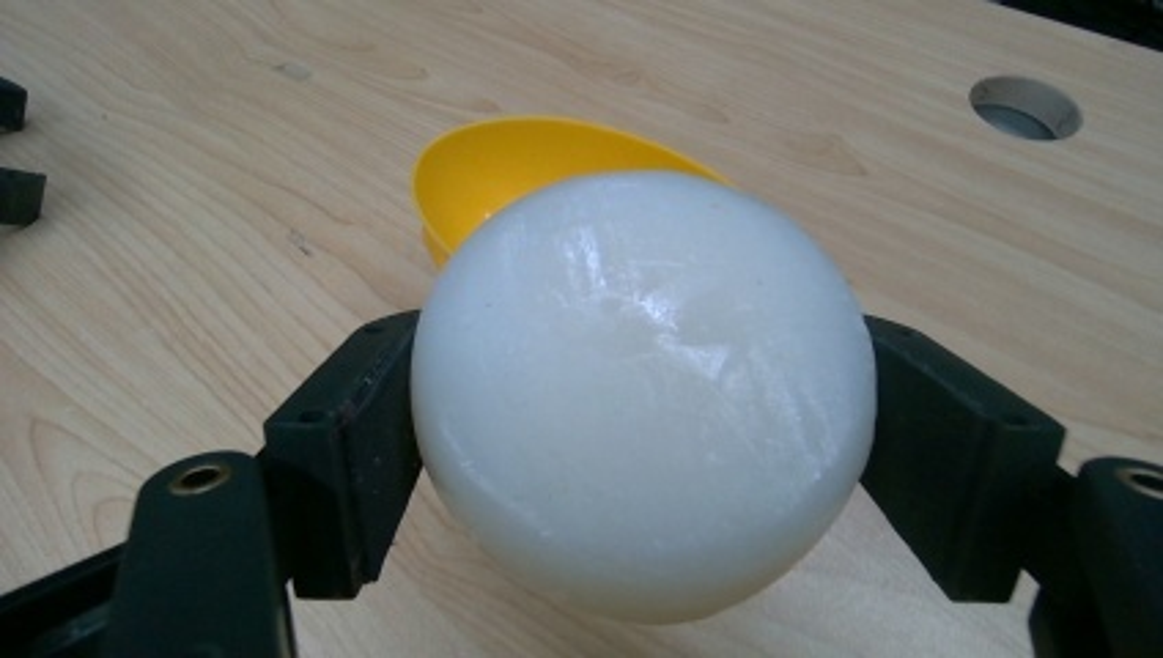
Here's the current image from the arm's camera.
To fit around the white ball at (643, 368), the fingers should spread 6cm.
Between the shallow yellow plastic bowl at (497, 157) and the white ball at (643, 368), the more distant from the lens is the shallow yellow plastic bowl.
